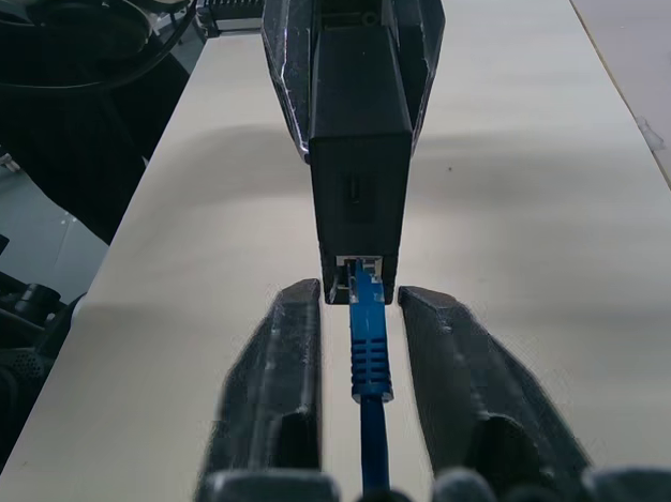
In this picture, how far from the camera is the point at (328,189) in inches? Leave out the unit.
3.2
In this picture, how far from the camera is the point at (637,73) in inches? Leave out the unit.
13.4
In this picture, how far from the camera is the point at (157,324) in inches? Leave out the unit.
9.9
